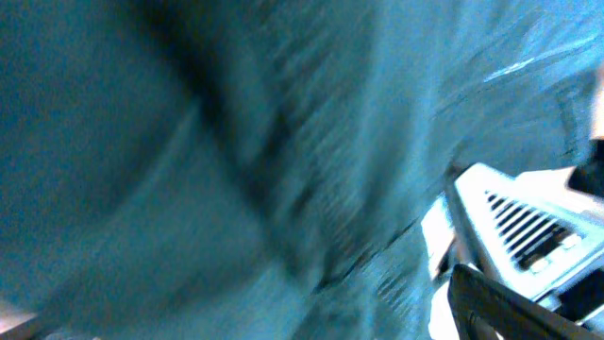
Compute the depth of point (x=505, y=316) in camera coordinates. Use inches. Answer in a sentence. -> Measured from the camera, point (x=505, y=316) is 2.8 inches away.
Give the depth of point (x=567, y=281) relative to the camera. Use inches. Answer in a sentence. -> Measured from the camera, point (x=567, y=281) is 6.6 inches away.
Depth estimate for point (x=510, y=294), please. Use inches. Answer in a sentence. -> The z-distance from the camera to point (x=510, y=294) is 2.8 inches.
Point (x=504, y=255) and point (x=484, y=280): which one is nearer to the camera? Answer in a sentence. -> Of point (x=504, y=255) and point (x=484, y=280), nearest the camera position is point (x=484, y=280).
